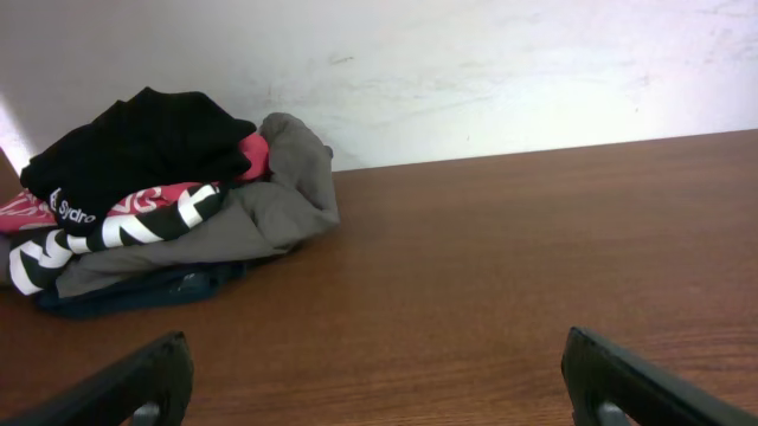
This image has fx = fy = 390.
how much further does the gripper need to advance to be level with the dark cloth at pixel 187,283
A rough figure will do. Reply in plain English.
The remaining forward travel before the fingers are even with the dark cloth at pixel 187,283 is 0.24 m.
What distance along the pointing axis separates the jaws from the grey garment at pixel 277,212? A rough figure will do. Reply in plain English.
The remaining forward travel before the fingers are even with the grey garment at pixel 277,212 is 0.28 m.
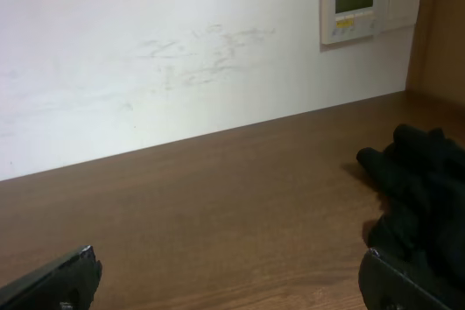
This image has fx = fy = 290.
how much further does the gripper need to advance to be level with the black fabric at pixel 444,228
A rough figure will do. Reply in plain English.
The remaining forward travel before the fingers are even with the black fabric at pixel 444,228 is 0.14 m.
